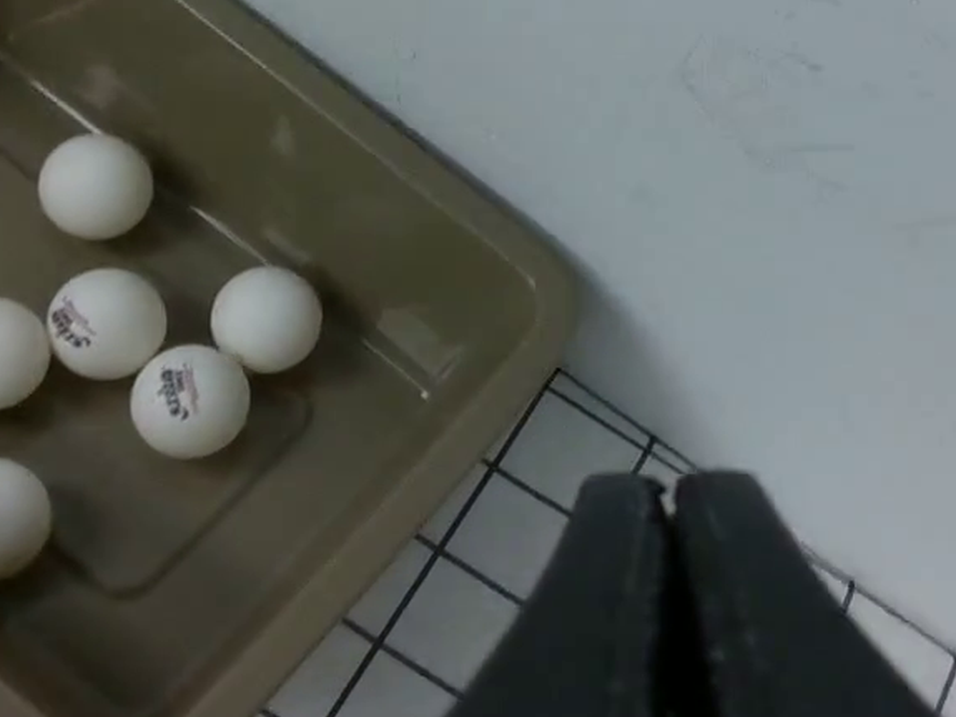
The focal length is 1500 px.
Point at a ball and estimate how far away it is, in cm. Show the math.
Location: (97, 173)
Endpoints: (95, 133), (95, 238)
Size in the image = 238 - 133 = 105 px
Physical size ~ 3.9 cm
Depth = focal length * physical size / size in the image = 1500 * 3.9 / 105 = 55.7 cm
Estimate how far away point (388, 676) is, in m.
0.525
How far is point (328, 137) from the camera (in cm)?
53.9
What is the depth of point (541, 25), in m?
0.455
